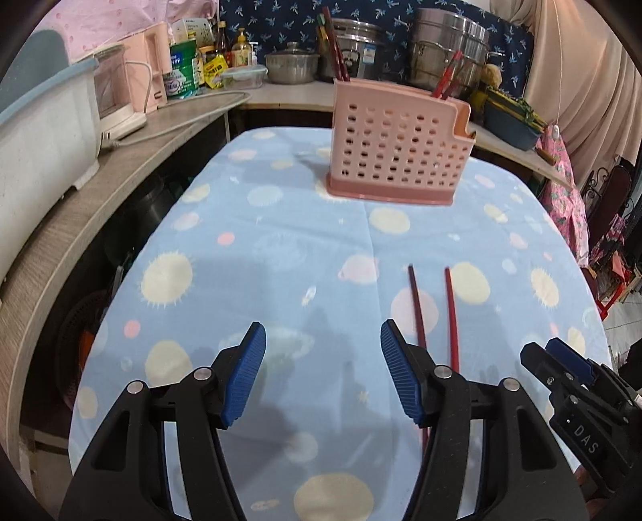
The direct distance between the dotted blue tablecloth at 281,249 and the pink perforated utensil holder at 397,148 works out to 7.0 in.
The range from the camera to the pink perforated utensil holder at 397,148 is 10.2 in.
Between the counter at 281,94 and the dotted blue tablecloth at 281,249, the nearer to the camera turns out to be the dotted blue tablecloth.
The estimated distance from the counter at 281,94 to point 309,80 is 8.4 in.
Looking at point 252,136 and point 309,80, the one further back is point 309,80.
